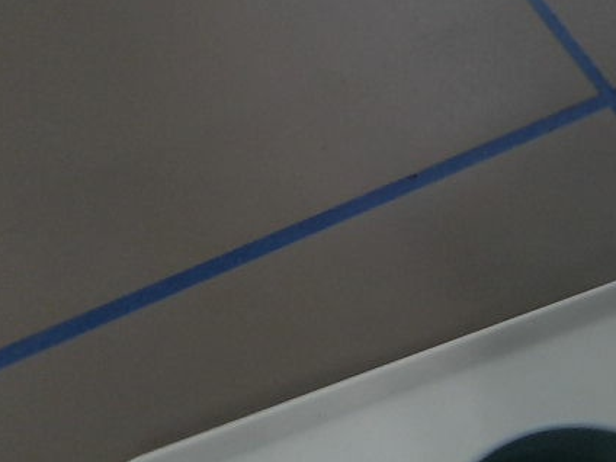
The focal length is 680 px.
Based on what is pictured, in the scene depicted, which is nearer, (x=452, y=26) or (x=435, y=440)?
(x=435, y=440)

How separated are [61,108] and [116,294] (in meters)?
0.114

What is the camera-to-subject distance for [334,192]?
1.145 feet

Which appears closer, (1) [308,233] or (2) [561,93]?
(1) [308,233]

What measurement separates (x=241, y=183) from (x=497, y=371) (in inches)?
6.21

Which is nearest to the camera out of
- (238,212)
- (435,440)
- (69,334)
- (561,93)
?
(435,440)

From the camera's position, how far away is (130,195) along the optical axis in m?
0.353

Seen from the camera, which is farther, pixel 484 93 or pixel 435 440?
pixel 484 93

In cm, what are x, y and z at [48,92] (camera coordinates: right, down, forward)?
(-14.1, -7.6, 38.0)

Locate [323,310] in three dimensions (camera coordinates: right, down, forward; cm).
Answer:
(0.7, 3.8, 32.5)

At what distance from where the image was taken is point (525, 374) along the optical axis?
30.8cm

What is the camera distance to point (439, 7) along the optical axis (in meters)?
0.399

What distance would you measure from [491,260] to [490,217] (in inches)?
0.95

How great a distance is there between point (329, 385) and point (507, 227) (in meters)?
0.121

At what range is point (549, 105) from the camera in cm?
36.7

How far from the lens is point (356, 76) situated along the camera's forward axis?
1.242ft

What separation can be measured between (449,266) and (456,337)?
36 mm

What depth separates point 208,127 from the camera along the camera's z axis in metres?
0.368

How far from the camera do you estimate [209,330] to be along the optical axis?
0.323 meters

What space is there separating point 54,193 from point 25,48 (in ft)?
0.315

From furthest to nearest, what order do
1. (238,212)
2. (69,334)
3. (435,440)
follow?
(238,212), (69,334), (435,440)

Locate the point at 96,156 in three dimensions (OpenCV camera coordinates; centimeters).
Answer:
(-11.0, -3.9, 36.3)

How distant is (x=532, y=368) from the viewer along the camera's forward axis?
0.309m
